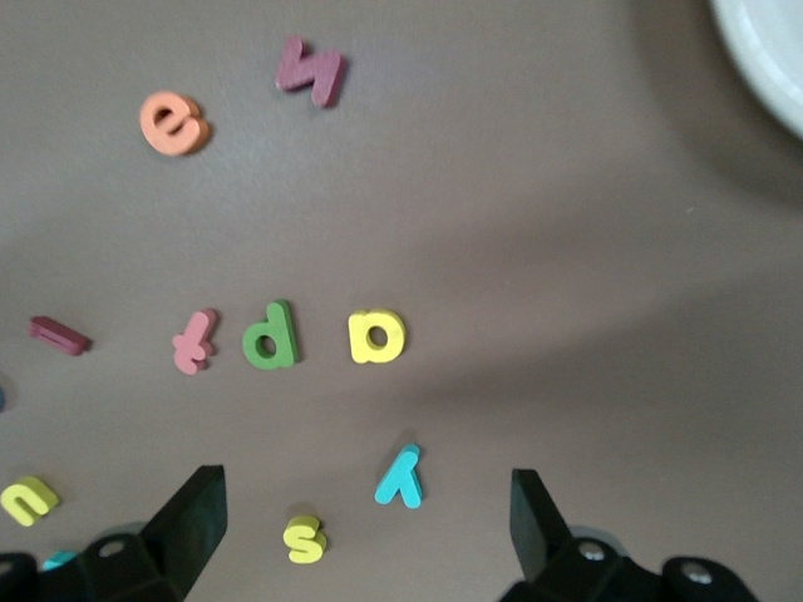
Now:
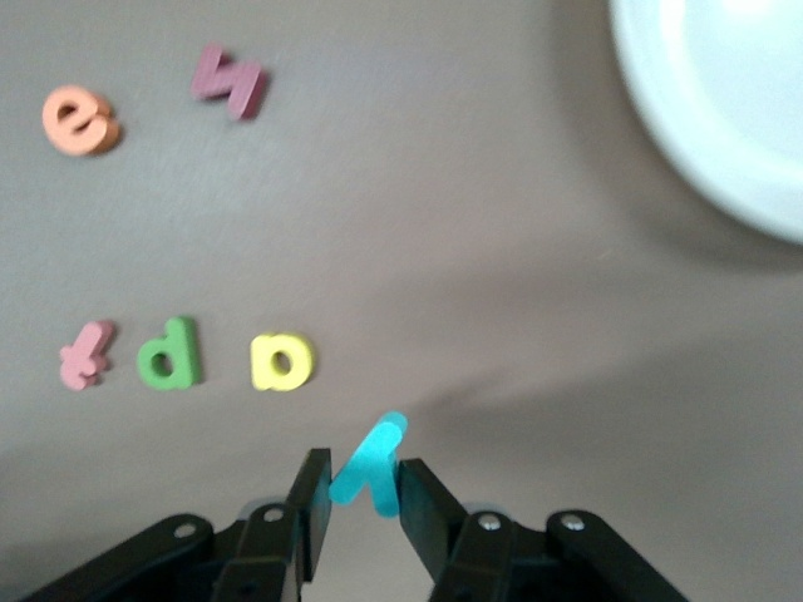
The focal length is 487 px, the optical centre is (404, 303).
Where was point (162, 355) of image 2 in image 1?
[264, 337]
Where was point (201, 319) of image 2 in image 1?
[298, 301]
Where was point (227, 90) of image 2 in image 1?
[310, 80]
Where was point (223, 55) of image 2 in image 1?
[305, 46]
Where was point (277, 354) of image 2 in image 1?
[372, 329]
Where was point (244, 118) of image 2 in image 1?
[326, 106]
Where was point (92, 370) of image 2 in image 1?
[202, 355]
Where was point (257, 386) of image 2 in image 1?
[356, 361]
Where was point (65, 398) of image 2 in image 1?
[180, 382]
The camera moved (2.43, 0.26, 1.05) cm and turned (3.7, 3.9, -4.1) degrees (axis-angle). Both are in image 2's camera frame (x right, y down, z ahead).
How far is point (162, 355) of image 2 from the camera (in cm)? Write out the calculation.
In image 1: (264, 337)
Lens distortion: small
With the camera's turn undone = (264, 337) rotated by (-3.7, -3.9, 4.1) degrees = (223, 358)
Parallax in x = 223 - 162 = 61 px
Pixels from centre = 223 - 404 = -181 px
Depth = (focal length · move right - pixels from centre · move ahead) / parallax = (487 · 2.43 - (-181) · 1.05) / 61 = (1183.41 - (-190.05)) / 61 = 1373.46 / 61 = 22.5 cm
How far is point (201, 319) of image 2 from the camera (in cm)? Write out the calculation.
In image 1: (298, 301)
Lens distortion: small
With the camera's turn undone = (298, 301) rotated by (-3.7, -3.9, 4.1) degrees = (262, 324)
Parallax in x = 262 - 201 = 61 px
Pixels from centre = 262 - 404 = -142 px
Depth = (focal length · move right - pixels from centre · move ahead) / parallax = (487 · 2.43 - (-142) · 1.05) / 61 = (1183.41 - (-149.1)) / 61 = 1332.51 / 61 = 21.8 cm
